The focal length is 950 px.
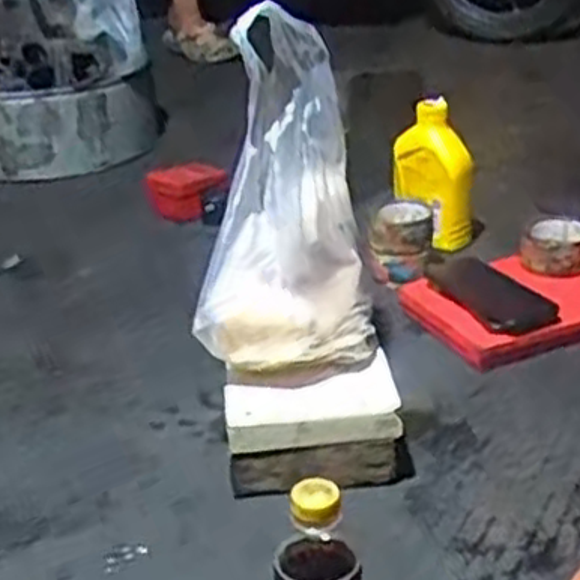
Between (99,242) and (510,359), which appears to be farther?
(99,242)

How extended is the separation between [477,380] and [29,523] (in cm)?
47.5

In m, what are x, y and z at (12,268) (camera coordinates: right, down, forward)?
(-0.379, -0.029, 1.321)

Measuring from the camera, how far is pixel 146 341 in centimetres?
108.6

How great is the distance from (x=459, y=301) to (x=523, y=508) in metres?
0.317

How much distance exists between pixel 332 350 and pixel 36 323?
0.471 m

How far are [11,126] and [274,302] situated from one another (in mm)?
949

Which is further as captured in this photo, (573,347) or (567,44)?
(567,44)

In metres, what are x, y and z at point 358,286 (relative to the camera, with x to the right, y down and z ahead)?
(0.063, -0.003, 0.870)

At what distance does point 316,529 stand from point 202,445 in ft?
1.278

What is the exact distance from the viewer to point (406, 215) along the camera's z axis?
1.174 m

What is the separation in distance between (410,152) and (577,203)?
325mm

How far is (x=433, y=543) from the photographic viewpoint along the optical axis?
0.778 metres

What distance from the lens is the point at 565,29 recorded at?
7.386ft

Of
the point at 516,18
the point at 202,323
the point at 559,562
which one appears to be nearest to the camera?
the point at 559,562

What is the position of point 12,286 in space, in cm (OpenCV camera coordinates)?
(-36.7, -0.4, 127.5)

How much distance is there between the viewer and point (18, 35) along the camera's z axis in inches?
63.19

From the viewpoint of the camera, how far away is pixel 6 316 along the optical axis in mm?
1200

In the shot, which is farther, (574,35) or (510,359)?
(574,35)

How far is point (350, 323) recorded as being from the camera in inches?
33.73

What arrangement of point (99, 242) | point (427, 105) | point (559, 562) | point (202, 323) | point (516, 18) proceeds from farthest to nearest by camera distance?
1. point (516, 18)
2. point (99, 242)
3. point (427, 105)
4. point (202, 323)
5. point (559, 562)

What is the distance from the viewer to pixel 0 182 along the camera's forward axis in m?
1.619

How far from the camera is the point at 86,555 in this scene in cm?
80.1
